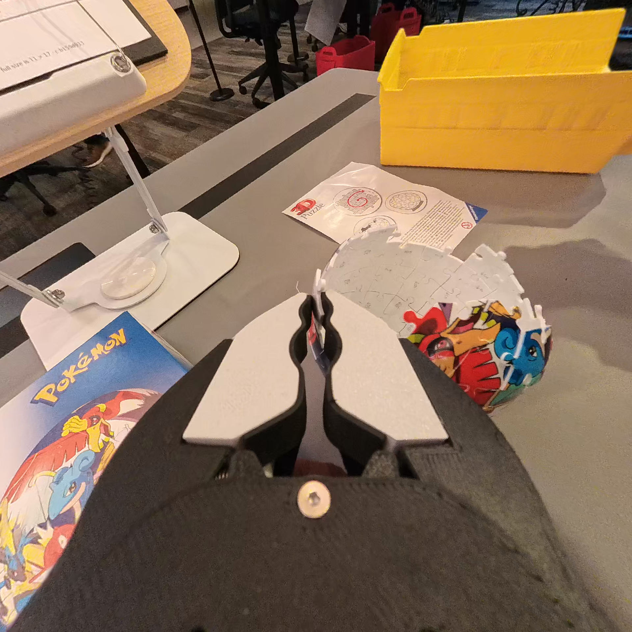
Q: the depth at the spot at pixel (250, 21)? Tell me briefly.
A: Depth: 1.945 meters.
Q: Give the range difference of the spot at pixel (81, 154) relative to the spot at pixel (9, 95). Answer in a sentence.
A: Depth difference is 2.085 meters.
Q: Nearer to camera: the spot at pixel (625, 177), or the spot at pixel (364, 33)? Tell me briefly.
A: Looks like the spot at pixel (625, 177).
Q: Please determine whether the spot at pixel (68, 104) is closer to the camera than the spot at pixel (19, 277).
A: Yep
Q: How far apart are the spot at pixel (81, 154) and the spot at pixel (9, 95) in real space, point to point? Tell me briefly.
A: Best guess: 3.020 meters.
Q: Give the 3D distance separating the spot at pixel (19, 277) and the spot at pixel (68, 104). Tell me briefly.
A: approx 0.306 meters
